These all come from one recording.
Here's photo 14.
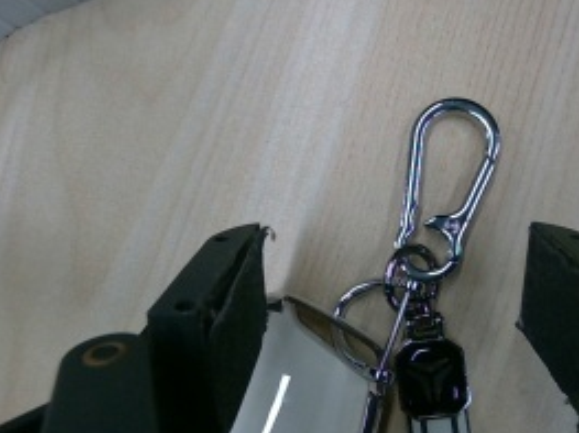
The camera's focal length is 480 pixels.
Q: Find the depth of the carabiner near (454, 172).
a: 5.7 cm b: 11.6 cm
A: b: 11.6 cm
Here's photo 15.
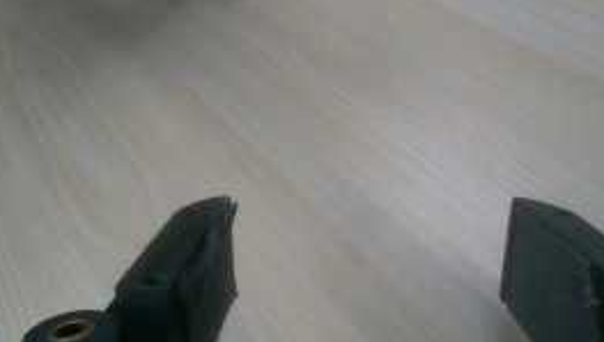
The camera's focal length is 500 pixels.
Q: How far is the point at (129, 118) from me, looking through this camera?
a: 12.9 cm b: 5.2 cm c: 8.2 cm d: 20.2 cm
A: d: 20.2 cm
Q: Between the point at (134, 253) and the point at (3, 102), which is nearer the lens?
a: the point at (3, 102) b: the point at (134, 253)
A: b: the point at (134, 253)
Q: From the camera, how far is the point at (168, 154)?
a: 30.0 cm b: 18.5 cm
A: b: 18.5 cm
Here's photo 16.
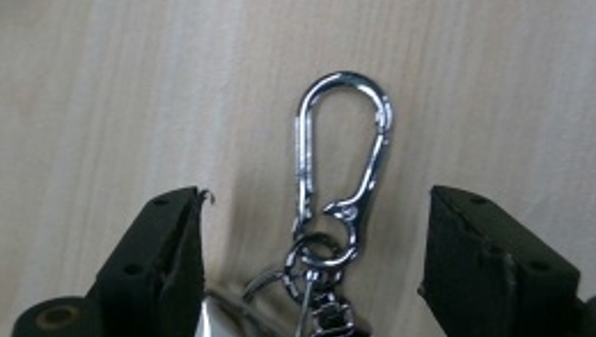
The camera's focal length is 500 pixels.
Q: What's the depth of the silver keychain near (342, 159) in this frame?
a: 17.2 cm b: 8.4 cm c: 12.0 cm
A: c: 12.0 cm
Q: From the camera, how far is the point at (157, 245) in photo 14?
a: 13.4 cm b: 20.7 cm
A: a: 13.4 cm
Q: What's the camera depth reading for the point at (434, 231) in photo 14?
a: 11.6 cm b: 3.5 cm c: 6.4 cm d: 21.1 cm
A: a: 11.6 cm
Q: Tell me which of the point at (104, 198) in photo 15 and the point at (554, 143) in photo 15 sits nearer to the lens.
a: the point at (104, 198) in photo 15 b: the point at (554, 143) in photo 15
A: b: the point at (554, 143) in photo 15
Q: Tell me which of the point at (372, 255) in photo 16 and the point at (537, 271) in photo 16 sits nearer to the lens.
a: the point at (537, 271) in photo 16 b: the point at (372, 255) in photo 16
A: a: the point at (537, 271) in photo 16
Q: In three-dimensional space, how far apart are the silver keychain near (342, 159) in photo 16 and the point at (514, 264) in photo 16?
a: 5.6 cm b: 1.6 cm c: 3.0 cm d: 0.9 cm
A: a: 5.6 cm
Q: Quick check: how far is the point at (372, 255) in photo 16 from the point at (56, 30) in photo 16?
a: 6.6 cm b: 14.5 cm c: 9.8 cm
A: c: 9.8 cm
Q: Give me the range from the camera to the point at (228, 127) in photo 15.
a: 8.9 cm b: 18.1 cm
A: b: 18.1 cm
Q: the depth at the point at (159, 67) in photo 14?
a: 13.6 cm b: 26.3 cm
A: a: 13.6 cm
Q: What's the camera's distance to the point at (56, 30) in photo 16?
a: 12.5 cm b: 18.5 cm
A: a: 12.5 cm
